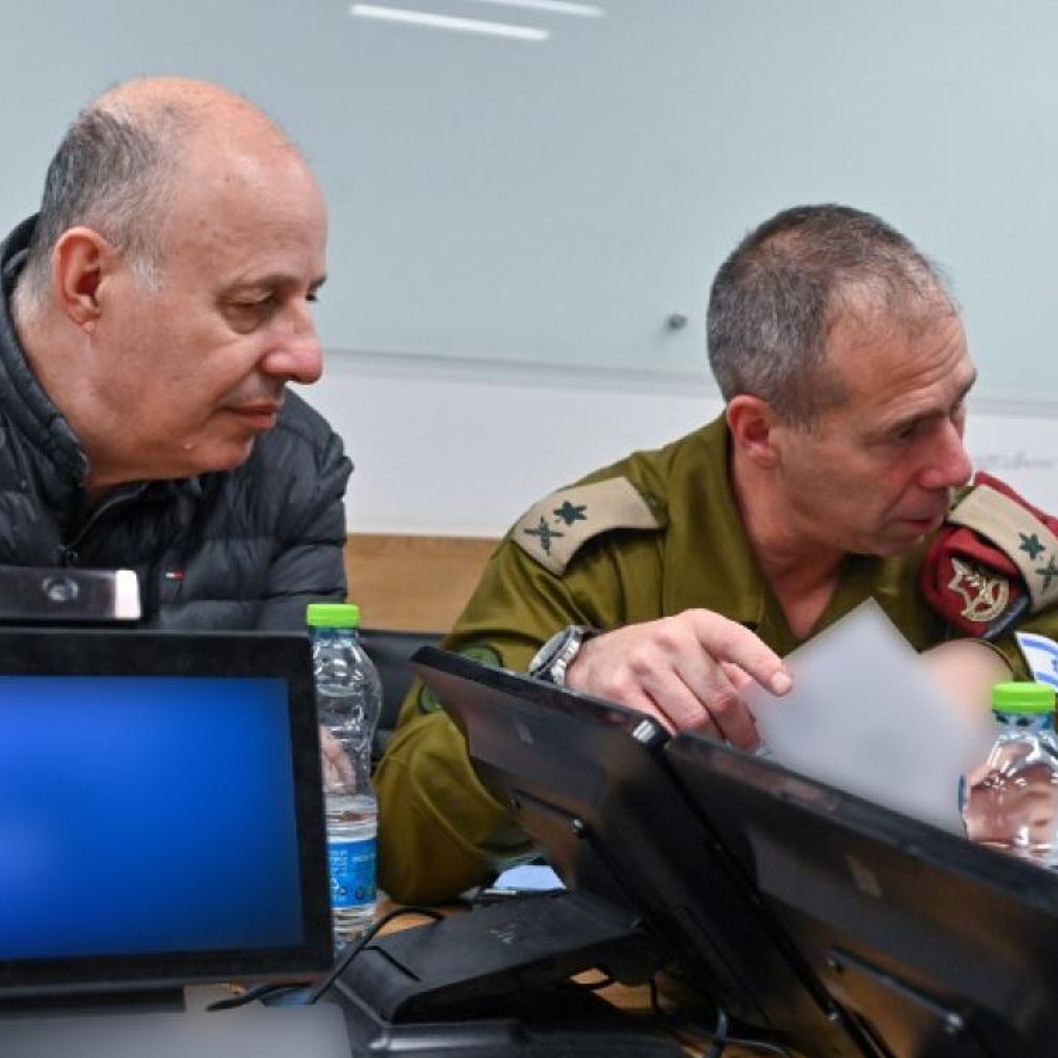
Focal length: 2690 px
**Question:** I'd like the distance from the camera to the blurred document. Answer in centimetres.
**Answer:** 155 centimeters.

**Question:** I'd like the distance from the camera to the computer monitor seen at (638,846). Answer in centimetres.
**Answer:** 142 centimeters.

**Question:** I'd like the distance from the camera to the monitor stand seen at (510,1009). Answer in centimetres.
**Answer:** 150 centimeters.

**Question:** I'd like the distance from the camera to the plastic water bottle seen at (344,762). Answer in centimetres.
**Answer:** 181 centimeters.

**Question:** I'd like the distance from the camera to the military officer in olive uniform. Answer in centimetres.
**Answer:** 216 centimeters.

